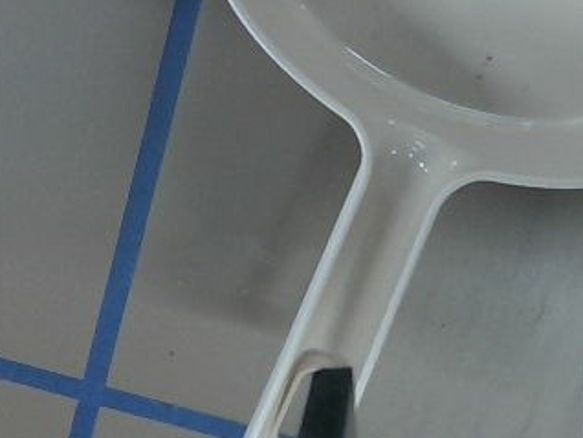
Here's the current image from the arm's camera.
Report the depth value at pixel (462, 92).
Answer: Close to 34.0 centimeters.
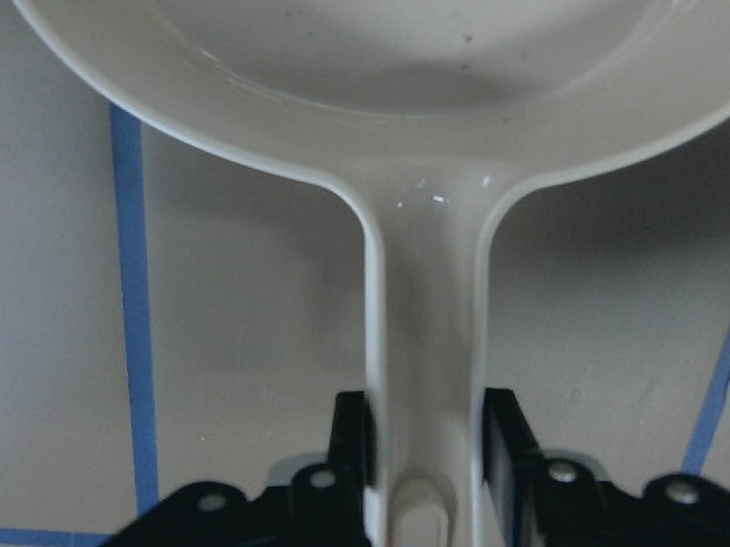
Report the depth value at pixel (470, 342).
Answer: Close to 16.3 centimeters.
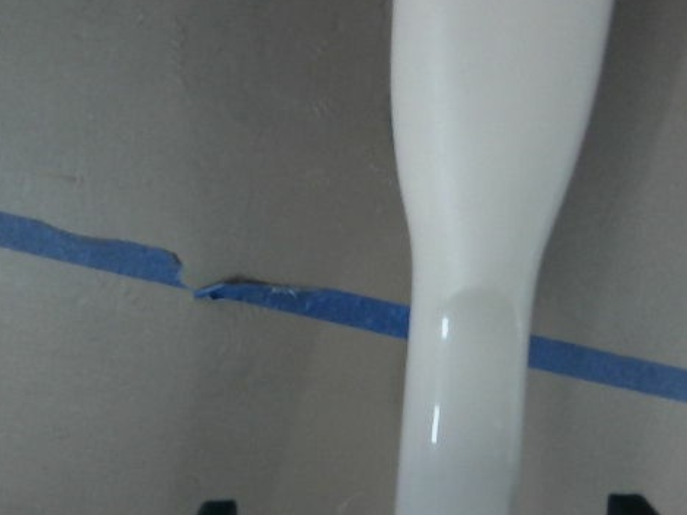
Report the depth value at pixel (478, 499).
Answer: Close to 12.0 centimeters.
